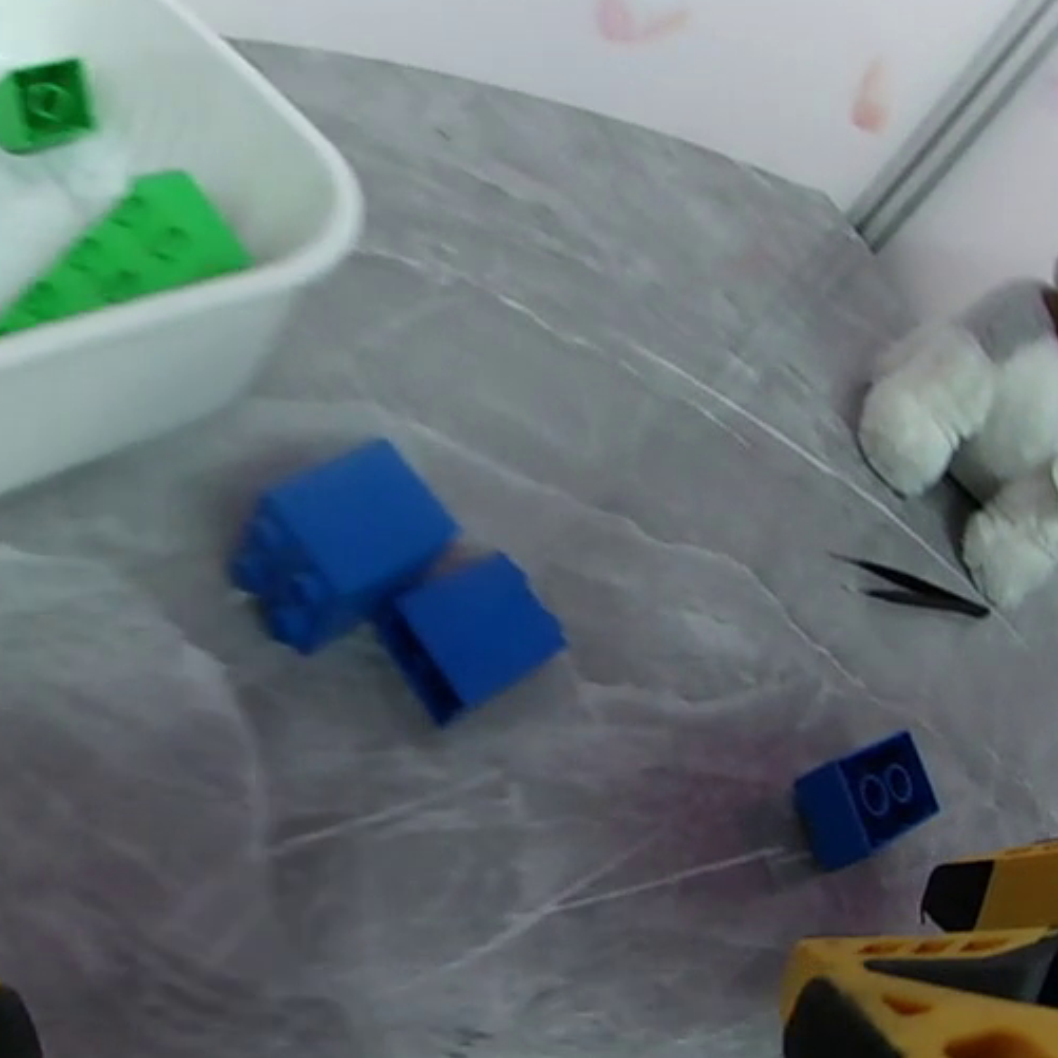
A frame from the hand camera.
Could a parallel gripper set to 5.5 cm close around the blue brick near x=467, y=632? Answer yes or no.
Yes
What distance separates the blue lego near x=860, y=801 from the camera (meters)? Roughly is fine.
About 0.24 m.
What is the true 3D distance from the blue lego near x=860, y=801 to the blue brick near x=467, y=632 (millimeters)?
Roughly 133 mm in a straight line.
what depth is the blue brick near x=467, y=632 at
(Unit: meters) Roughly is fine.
It's roughly 0.22 m from the lens.
